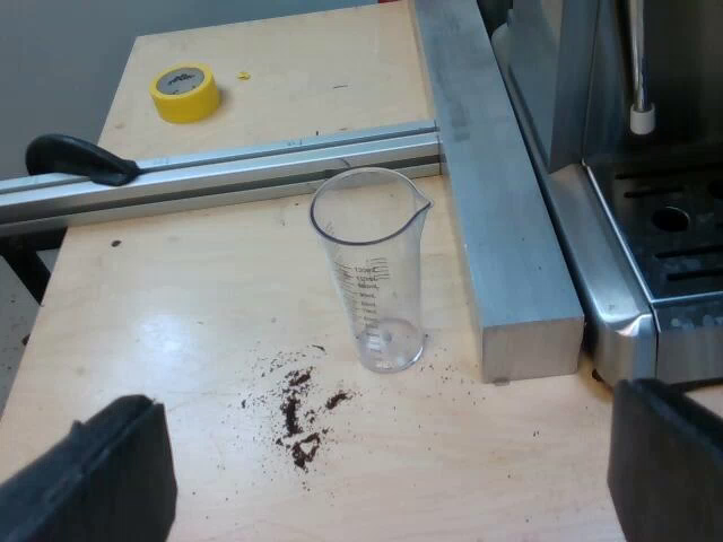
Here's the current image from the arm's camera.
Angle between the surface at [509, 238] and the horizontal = 1 degree
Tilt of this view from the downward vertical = 44 degrees
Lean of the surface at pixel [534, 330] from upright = 3 degrees
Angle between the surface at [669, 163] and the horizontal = 5 degrees
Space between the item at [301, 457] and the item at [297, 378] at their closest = 3.4 centimeters
